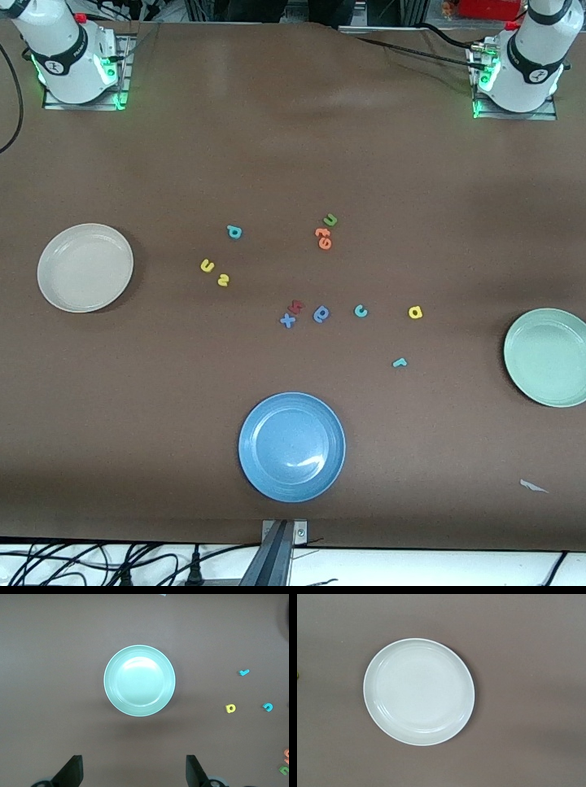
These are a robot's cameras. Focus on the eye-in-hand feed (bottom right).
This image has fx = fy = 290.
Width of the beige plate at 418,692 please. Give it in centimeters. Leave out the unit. 20.1
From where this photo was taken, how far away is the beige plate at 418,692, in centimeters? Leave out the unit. 53.9
